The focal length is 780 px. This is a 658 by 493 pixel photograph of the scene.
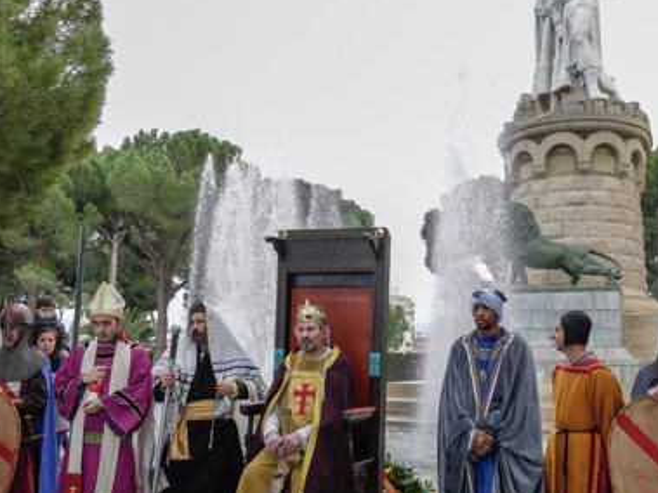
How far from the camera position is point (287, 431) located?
14.6 feet

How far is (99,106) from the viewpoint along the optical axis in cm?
728

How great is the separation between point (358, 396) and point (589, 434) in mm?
1384

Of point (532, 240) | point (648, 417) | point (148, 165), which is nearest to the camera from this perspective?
point (648, 417)

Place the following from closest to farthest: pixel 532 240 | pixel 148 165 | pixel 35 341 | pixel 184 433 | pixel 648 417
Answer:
pixel 648 417
pixel 184 433
pixel 35 341
pixel 532 240
pixel 148 165

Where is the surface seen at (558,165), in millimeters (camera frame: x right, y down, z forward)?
(3852, -1348, 13103)

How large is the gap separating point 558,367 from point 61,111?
461 centimetres

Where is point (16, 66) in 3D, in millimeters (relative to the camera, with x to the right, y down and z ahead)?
(-2465, -1414, 6312)

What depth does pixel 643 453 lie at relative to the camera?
12.7 feet

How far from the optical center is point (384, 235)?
493 cm

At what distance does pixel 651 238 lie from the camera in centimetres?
2602

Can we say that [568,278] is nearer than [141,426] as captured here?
No

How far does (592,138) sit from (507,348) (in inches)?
370

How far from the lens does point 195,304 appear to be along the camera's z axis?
200 inches

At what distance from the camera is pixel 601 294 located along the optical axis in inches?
426

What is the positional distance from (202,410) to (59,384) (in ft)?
3.25

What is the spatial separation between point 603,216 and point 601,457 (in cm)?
919

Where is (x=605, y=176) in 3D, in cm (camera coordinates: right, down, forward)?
(459, -116, 1293)

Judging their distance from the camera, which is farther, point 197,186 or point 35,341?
point 197,186

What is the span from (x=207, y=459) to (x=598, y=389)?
7.85 ft

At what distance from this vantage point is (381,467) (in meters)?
4.62

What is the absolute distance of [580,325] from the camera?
452cm

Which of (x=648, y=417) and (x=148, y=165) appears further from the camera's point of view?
(x=148, y=165)
